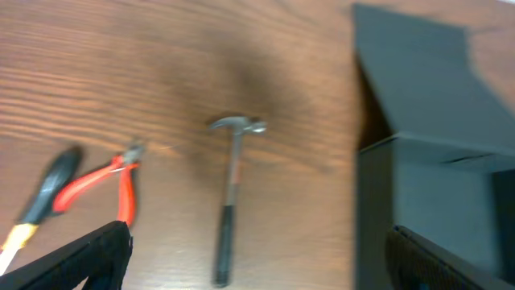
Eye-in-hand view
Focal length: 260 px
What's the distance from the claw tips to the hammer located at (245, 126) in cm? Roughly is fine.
22 centimeters
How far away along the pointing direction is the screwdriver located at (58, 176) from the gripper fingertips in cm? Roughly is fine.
14 centimeters
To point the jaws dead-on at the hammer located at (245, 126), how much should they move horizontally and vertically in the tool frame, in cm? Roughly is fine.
2 centimeters left, then 4 centimeters down
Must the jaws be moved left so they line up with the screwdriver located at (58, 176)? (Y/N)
Y
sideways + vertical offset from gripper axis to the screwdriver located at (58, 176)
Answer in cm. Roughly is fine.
20 centimeters left, then 7 centimeters down
